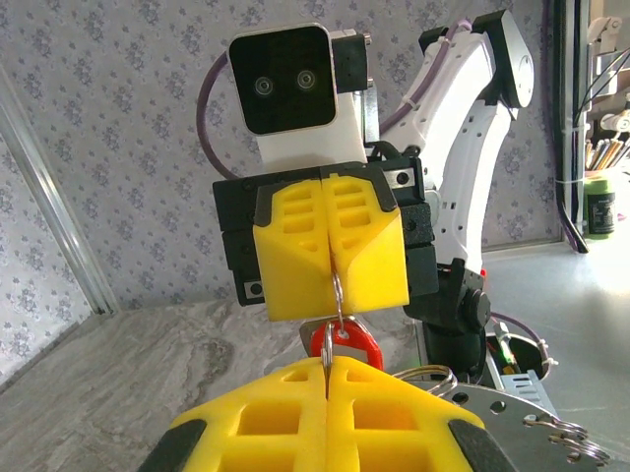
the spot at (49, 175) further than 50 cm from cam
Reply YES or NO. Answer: YES
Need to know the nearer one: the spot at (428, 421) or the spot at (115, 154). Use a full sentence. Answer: In the comparison between the spot at (428, 421) and the spot at (115, 154), the closer to the camera is the spot at (428, 421).
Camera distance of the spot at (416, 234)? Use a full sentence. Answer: The depth of the spot at (416, 234) is 18.3 cm.
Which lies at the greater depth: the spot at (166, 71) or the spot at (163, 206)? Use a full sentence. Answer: In terms of distance to the camera, between the spot at (166, 71) and the spot at (163, 206) the larger belongs to the spot at (163, 206).
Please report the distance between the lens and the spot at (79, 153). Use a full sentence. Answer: From where the picture was taken, the spot at (79, 153) is about 80.6 cm away.
